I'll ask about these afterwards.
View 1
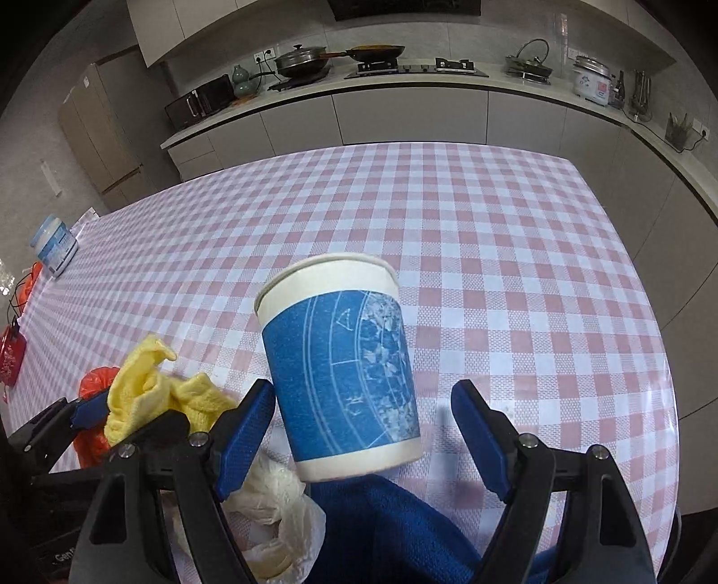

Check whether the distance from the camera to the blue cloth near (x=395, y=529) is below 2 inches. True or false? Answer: False
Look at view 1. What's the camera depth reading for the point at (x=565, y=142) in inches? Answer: 38 inches
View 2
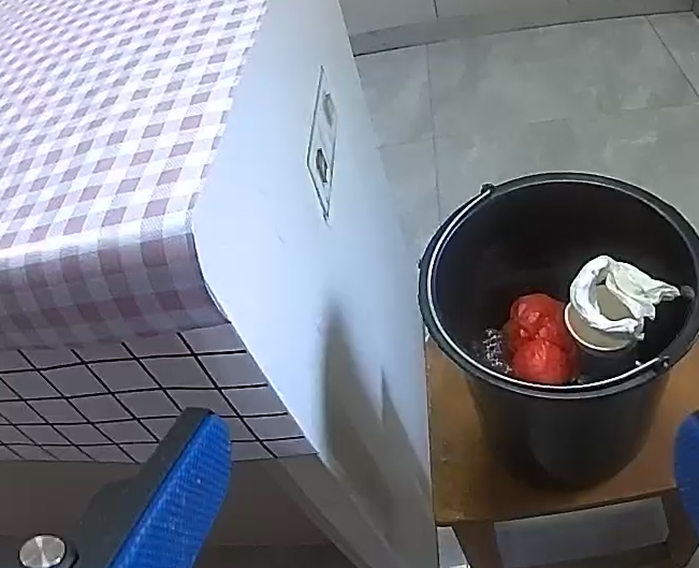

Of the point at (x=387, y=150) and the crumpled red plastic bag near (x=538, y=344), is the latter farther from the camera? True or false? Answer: False
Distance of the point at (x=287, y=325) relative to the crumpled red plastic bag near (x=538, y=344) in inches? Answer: 9 inches
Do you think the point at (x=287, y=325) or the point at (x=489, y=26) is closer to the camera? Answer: The point at (x=287, y=325)
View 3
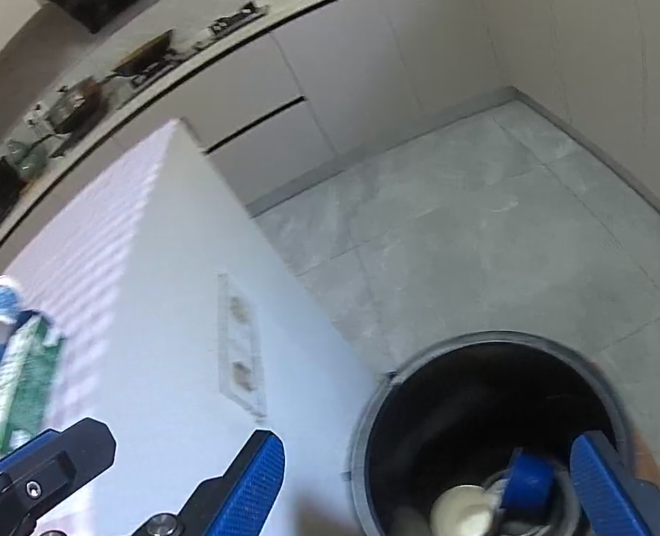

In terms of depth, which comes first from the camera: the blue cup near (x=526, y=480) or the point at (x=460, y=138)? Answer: The blue cup near (x=526, y=480)
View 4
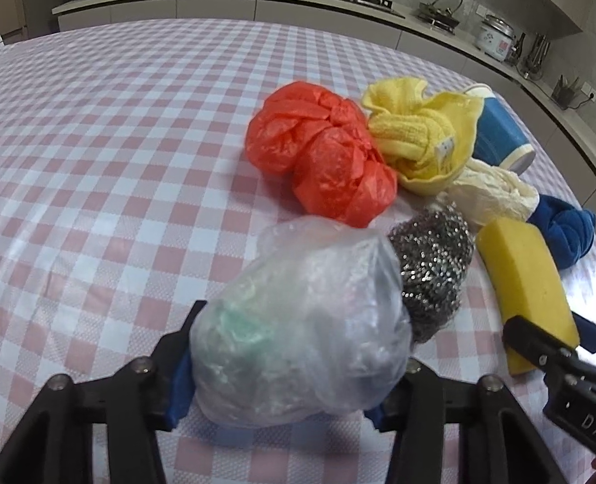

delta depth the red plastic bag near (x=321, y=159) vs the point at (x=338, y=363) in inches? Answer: 3 inches
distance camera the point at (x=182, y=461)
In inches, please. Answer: 3 inches
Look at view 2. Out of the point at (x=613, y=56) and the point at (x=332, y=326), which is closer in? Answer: The point at (x=332, y=326)
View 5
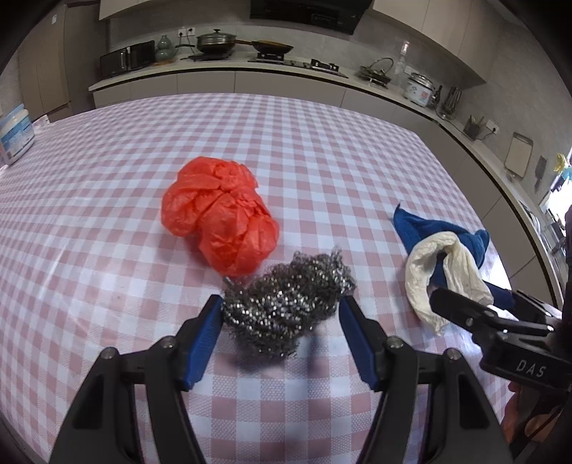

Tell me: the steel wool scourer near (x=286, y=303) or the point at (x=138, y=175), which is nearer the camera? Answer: The steel wool scourer near (x=286, y=303)
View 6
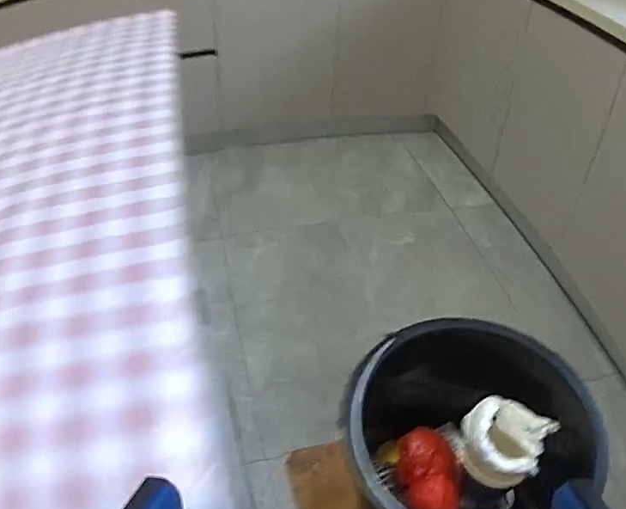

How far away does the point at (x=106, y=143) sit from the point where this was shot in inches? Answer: 15 inches
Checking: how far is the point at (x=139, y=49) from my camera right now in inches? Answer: 21 inches
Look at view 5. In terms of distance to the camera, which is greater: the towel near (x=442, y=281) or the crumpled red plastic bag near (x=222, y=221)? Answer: The towel
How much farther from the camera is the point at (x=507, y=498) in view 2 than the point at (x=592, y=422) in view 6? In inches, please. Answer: 9 inches
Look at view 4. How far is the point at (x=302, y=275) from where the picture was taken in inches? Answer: 3 inches
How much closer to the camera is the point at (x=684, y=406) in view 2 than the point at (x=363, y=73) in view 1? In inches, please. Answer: 16 inches
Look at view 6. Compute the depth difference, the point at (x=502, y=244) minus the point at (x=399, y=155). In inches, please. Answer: -16 inches
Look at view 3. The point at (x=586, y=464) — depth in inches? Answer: 3 inches
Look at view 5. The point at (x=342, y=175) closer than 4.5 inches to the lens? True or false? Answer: False
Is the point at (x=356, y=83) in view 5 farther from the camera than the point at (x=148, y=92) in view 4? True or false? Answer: True
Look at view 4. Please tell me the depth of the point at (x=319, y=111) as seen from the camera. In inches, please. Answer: 6 inches
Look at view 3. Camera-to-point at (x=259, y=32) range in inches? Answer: 60 inches
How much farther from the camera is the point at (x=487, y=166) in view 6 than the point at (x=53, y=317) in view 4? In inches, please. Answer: 67 inches
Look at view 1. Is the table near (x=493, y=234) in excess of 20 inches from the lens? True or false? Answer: False
